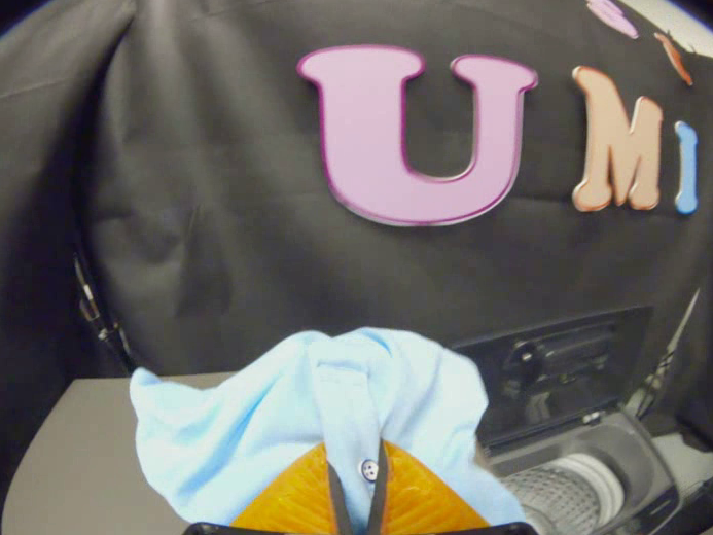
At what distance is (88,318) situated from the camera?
0.460 m

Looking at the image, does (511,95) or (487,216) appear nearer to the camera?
(511,95)

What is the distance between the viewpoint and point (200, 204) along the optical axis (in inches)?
18.05

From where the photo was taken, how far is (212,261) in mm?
496

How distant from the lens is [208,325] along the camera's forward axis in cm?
53.6

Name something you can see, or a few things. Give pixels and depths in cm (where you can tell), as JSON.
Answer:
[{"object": "shirt", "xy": [279, 414]}, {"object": "open washer", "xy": [587, 486], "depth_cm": 32.5}, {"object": "table", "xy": [73, 475]}]

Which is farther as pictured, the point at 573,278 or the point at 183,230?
the point at 573,278

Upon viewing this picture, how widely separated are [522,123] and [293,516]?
0.558 metres

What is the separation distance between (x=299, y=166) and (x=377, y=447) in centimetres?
42.2

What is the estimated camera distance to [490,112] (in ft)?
1.347

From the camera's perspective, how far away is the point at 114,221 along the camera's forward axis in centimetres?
44.8

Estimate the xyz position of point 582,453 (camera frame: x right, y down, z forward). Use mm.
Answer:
(376, 334, 378)

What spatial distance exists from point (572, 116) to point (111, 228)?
78.1cm

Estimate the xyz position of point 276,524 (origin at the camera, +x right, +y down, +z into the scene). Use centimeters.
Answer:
(-2.5, 8.3, 6.8)

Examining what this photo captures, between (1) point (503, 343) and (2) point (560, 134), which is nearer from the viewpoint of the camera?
(1) point (503, 343)

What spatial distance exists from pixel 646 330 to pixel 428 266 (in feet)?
1.272

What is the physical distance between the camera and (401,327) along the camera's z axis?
1.948 feet

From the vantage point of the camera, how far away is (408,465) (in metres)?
0.108
